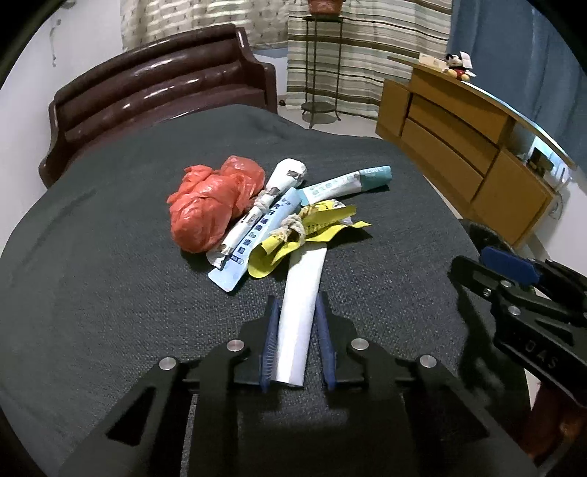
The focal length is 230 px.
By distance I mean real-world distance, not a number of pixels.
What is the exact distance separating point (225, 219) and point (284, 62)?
7.312 feet

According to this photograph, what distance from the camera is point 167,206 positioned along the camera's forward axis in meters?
0.179

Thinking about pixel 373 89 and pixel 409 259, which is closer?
pixel 409 259

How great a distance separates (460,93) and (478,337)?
1.174m

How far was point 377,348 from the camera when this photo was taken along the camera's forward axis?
0.075 m

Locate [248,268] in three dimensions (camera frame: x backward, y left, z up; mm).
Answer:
(-134, 30, -13)

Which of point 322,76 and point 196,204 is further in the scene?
point 322,76

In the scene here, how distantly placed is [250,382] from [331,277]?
8.6cm

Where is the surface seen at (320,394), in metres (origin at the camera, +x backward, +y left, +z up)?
(-0.094, -0.011, -0.073)

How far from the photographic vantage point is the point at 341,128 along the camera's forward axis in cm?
159.1

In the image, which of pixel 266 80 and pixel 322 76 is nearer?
pixel 266 80

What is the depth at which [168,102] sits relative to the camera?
130.4 centimetres

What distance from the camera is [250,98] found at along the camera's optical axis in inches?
52.32

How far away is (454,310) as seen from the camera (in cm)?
11.7

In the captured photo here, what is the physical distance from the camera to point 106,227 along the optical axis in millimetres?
164

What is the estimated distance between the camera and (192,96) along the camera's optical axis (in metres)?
1.338

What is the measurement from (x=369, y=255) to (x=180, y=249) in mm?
134

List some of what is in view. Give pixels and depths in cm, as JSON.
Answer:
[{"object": "wrappers", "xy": [259, 228], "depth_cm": 14.9}]
